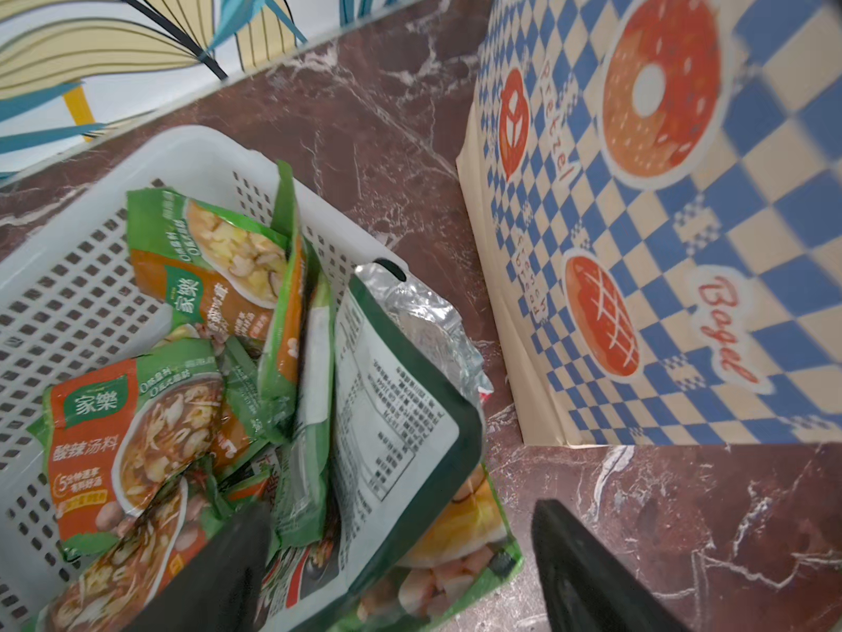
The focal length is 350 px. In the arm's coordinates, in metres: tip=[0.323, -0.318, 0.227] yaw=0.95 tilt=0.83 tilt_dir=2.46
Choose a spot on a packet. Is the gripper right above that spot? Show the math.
Packet: pixel (124, 426)
Going straight down, the gripper lands at: (394, 502)
Offset right in the picture ≈ -0.194 m
Offset up in the picture ≈ 0.034 m
Picture right, in the arm's axes = (cos(yaw), sin(yaw)) = (cos(0.95), sin(0.95)) = (0.582, 0.813)
Picture up, in the arm's axes = (-sin(yaw), cos(yaw)) = (-0.813, 0.582)
Move = offset right · picture right + offset up · picture up = -0.194 · (0.582, 0.813) + 0.034 · (-0.813, 0.582) = (-0.141, -0.138) m
Goal = tip + move = (0.323, -0.318) + (-0.141, -0.138) = (0.182, -0.456) m
Distance to move = √((-0.141)² + (-0.138)²) = 0.197 m
Lined up (within 0.02 m)? 0.197 ≥ 0.02, so no
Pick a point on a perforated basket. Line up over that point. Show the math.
Perforated basket: pixel (54, 317)
Going straight down, the gripper lands at: (394, 502)
Offset right in the picture ≈ -0.230 m
Offset up in the picture ≈ 0.100 m
Picture right, in the arm's axes = (cos(yaw), sin(yaw)) = (cos(0.95), sin(0.95)) = (0.582, 0.813)
Picture up, in the arm's axes = (-sin(yaw), cos(yaw)) = (-0.813, 0.582)
Move = offset right · picture right + offset up · picture up = -0.230 · (0.582, 0.813) + 0.100 · (-0.813, 0.582) = (-0.215, -0.129) m
Goal = tip + move = (0.323, -0.318) + (-0.215, -0.129) = (0.108, -0.447) m
Distance to move = √((-0.215)² + (-0.129)²) = 0.251 m
Lined up to begin with (within 0.02 m)? 0.251 ≥ 0.02, so no
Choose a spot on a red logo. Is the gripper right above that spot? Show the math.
Red logo: pixel (514, 119)
Going straight down, the gripper lands at: (394, 502)
Offset right in the picture ≈ 0.065 m
Offset up in the picture ≈ 0.173 m
Picture right, in the arm's axes = (cos(yaw), sin(yaw)) = (cos(0.95), sin(0.95)) = (0.582, 0.813)
Picture up, in the arm's axes = (-sin(yaw), cos(yaw)) = (-0.813, 0.582)
Move = offset right · picture right + offset up · picture up = 0.065 · (0.582, 0.813) + 0.173 · (-0.813, 0.582) = (-0.103, 0.154) m
Goal = tip + move = (0.323, -0.318) + (-0.103, 0.154) = (0.220, -0.164) m
Distance to move = √((-0.103)² + 0.154²) = 0.185 m
Lined up (within 0.02 m)? 0.185 ≥ 0.02, so no
